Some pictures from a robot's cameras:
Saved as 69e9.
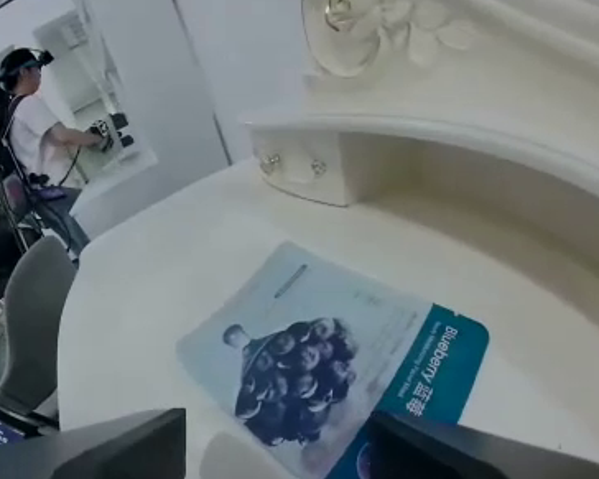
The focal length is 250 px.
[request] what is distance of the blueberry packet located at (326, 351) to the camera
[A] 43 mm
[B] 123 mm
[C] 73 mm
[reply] [B]
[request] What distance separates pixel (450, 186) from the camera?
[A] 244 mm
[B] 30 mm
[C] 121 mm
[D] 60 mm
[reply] [A]
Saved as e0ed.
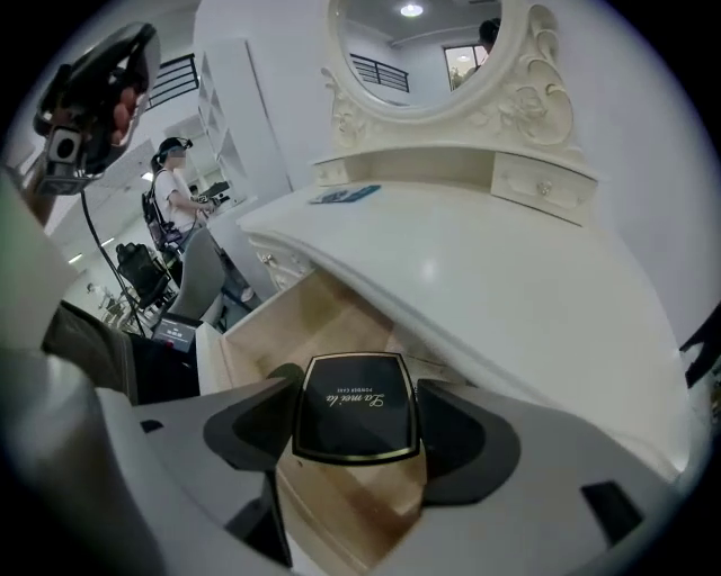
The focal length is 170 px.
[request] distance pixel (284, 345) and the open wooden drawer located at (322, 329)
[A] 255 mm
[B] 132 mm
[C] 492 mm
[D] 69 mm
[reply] [D]
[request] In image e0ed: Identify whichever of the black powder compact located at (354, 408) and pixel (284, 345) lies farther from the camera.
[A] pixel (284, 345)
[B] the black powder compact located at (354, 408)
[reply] [A]
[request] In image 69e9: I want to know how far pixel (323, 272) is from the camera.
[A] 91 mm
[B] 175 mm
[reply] [B]
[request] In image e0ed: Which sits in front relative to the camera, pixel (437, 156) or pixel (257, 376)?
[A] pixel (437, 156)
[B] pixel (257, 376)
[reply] [B]
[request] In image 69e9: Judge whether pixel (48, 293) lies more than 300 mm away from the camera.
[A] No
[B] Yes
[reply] [B]
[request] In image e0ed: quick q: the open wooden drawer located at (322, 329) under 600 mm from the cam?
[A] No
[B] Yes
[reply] [B]
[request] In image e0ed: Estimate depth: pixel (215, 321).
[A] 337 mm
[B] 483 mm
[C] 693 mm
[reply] [C]
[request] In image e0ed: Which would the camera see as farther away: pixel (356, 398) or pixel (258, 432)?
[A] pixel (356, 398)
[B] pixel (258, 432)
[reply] [A]
